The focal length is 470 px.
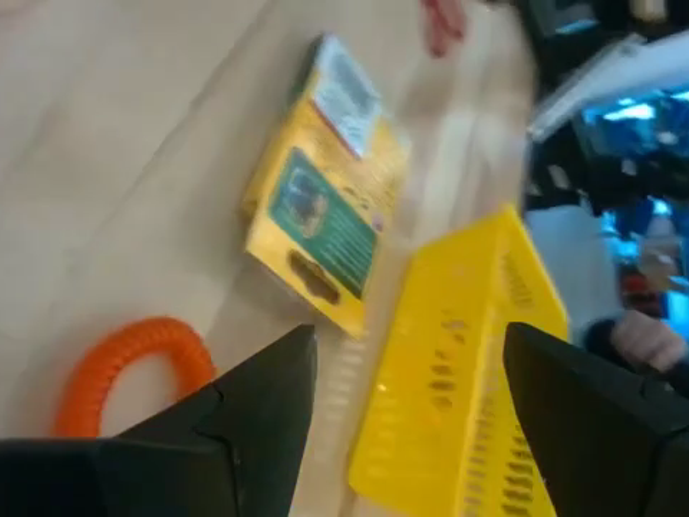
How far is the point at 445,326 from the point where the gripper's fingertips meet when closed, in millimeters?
93

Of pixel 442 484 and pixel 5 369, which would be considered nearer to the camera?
pixel 5 369

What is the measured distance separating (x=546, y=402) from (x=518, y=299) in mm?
202

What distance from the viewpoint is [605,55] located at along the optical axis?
0.474 meters

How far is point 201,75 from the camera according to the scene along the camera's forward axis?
0.537 feet

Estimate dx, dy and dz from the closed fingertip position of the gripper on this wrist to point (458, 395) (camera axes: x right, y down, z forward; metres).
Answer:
(0.025, 0.031, 0.061)

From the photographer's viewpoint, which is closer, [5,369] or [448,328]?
[5,369]

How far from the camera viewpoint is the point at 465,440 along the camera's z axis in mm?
156

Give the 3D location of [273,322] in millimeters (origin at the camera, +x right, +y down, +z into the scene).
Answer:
(-26, 24, 175)

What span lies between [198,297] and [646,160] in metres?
0.676

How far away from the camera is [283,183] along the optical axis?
171 millimetres

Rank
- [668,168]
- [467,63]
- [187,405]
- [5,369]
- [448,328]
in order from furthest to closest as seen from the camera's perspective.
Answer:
[668,168]
[467,63]
[448,328]
[5,369]
[187,405]

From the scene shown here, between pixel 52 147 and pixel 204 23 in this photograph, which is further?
pixel 204 23

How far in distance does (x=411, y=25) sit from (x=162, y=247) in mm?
230

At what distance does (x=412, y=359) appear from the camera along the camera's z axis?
0.662 feet

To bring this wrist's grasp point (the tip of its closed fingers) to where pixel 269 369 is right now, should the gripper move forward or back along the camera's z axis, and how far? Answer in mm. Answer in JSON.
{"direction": "back", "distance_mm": 29}

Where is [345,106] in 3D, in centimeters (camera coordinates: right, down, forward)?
(0.1, -6.7, 20.7)

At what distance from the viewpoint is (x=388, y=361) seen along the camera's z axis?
0.701 feet

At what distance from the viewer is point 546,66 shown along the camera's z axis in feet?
1.696

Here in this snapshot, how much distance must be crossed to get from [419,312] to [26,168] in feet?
0.519

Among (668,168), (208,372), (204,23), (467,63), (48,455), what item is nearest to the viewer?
(48,455)

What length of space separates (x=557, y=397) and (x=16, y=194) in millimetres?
129

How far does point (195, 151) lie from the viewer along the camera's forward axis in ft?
0.519

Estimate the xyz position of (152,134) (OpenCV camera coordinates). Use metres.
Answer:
(-0.059, -0.038, 0.147)

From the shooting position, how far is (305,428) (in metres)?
0.094

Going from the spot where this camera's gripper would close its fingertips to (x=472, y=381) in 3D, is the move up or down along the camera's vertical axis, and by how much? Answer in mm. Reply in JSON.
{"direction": "down", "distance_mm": 25}

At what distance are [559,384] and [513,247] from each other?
0.573 ft
